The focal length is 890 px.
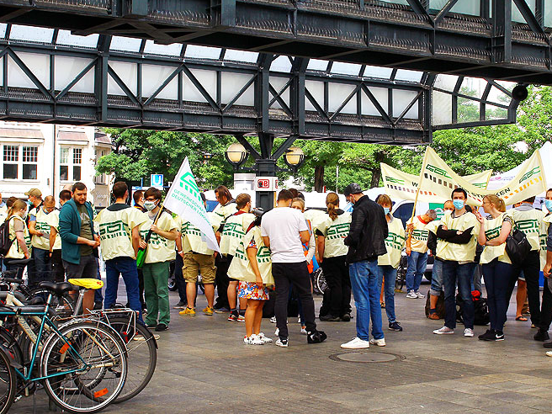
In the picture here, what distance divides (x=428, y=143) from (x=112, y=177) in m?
44.6

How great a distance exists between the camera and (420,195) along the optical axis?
17758 millimetres

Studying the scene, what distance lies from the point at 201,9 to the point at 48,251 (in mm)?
5595

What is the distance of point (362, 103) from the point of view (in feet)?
75.2

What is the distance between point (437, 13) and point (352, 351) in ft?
15.5

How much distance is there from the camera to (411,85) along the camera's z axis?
23.3 meters

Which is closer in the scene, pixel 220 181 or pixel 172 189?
pixel 172 189

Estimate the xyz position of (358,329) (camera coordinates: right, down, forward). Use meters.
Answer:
(1.03, 1.52, 11.05)

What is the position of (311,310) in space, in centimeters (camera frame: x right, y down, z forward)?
(45, 130, 1126)

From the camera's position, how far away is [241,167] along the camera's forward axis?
93.6ft

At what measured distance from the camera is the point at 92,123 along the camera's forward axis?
19.7 m

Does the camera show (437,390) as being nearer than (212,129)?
Yes

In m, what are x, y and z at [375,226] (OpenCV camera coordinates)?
(1.24, 0.25, 11.01)

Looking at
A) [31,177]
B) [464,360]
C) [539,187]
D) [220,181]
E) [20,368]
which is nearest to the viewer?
[20,368]

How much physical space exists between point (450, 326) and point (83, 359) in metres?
6.55

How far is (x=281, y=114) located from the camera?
21811 millimetres

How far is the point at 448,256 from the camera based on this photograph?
12.3 meters

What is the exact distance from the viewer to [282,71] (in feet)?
71.2

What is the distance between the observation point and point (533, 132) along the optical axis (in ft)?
135

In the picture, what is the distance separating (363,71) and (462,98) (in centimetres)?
264

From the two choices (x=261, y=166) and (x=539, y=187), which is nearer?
(x=539, y=187)

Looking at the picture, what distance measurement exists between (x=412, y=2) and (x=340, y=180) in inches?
1615

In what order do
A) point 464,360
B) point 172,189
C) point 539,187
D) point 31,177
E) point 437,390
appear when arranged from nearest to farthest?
point 437,390 < point 464,360 < point 172,189 < point 539,187 < point 31,177
